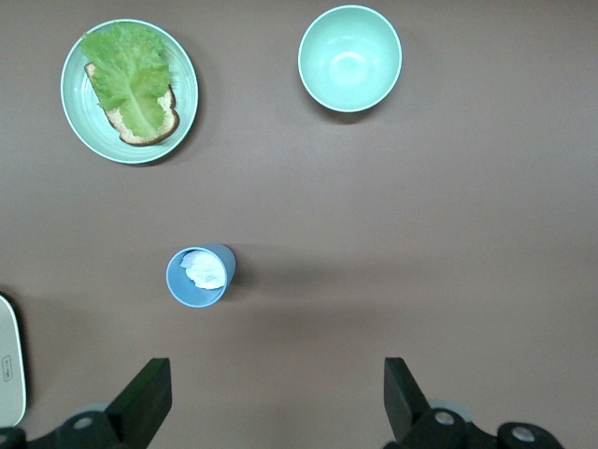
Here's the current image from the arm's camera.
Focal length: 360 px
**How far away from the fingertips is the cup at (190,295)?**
About 0.360 m from the cup at (190,295).

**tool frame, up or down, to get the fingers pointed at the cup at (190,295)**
It's down in the gripper's frame.

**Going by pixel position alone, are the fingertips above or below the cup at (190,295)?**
The fingertips appear below the cup at (190,295) in the photo.

